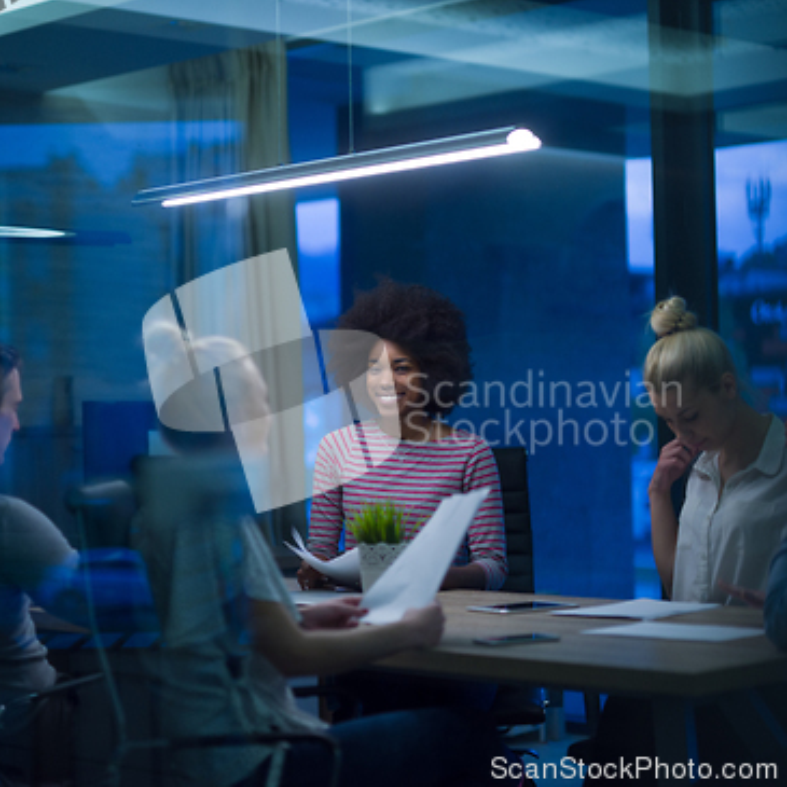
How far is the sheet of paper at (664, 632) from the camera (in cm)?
195.5
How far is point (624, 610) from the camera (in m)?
2.240
